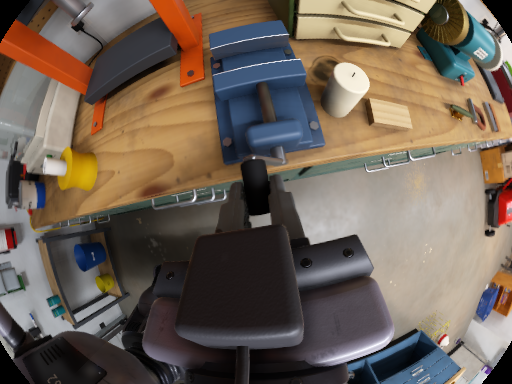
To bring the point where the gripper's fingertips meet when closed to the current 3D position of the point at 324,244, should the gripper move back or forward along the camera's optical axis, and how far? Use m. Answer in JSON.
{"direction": "back", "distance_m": 0.089}

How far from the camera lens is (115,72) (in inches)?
8.64

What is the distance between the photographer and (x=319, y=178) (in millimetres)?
1103

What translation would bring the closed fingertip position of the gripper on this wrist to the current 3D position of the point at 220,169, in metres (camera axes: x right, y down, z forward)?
(-0.056, -0.033, 0.105)

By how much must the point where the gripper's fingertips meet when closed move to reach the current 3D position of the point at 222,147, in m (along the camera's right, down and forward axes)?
(-0.051, -0.064, 0.091)

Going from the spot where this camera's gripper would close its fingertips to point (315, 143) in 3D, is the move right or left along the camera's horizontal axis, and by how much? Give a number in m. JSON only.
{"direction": "right", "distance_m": 0.082}

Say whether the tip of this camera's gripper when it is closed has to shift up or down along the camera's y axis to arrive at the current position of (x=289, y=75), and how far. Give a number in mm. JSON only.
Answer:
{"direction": "up", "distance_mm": 144}

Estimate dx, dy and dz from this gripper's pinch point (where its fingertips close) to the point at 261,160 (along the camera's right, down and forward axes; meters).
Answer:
(0.002, -0.025, -0.013)

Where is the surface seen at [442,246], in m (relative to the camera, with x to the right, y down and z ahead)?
(1.756, 0.513, 0.958)

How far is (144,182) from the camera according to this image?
0.909 feet

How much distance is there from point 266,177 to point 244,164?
0.82 inches

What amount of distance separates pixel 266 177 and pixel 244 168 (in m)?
0.019

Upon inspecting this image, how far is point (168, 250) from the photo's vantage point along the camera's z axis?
1.198 m

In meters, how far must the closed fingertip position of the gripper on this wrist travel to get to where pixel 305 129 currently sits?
0.114

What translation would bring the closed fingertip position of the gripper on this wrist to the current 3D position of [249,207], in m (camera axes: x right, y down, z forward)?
(-0.008, 0.013, -0.013)

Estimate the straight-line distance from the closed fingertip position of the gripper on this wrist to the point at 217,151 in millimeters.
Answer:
137

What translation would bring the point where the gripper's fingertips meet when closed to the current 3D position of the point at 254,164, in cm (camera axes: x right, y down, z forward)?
(-0.3, -2.2, -1.6)

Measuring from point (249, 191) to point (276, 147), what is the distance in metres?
0.069

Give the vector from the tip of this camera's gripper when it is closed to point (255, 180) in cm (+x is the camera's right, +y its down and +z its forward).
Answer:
(-0.3, -0.9, -1.7)

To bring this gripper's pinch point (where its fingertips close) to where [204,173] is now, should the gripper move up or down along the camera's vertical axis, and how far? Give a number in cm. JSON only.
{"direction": "up", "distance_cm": 2.8}
